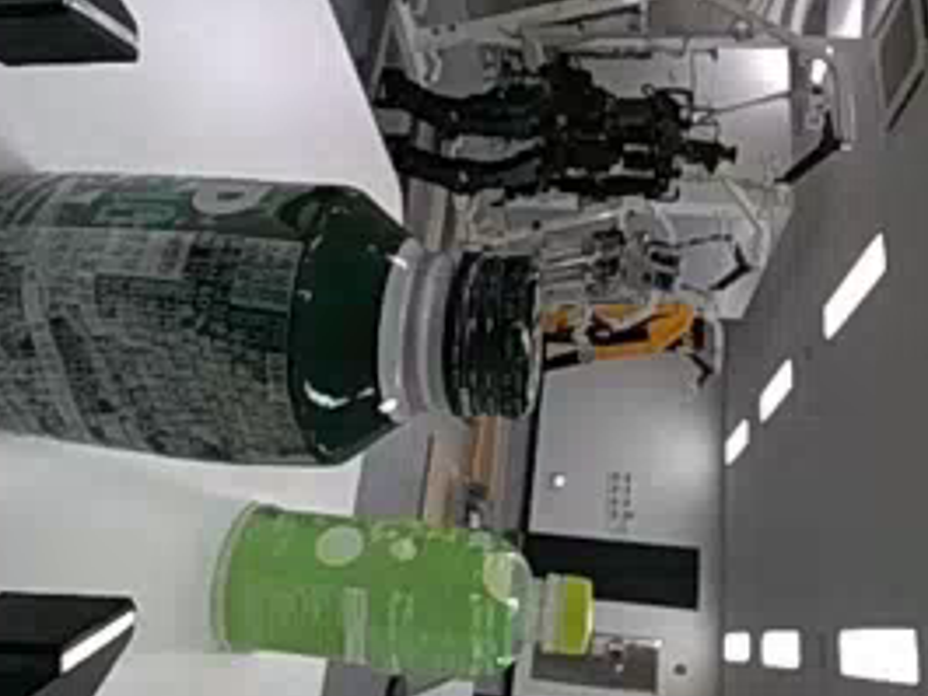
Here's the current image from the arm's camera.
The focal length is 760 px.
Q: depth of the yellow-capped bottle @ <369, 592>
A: Depth: 29.4cm.
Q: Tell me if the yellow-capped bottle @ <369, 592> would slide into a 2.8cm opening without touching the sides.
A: no
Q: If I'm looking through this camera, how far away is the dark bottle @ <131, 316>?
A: 15.7cm, roughly.
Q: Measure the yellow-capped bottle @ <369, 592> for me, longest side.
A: Best guess, 14.8cm.
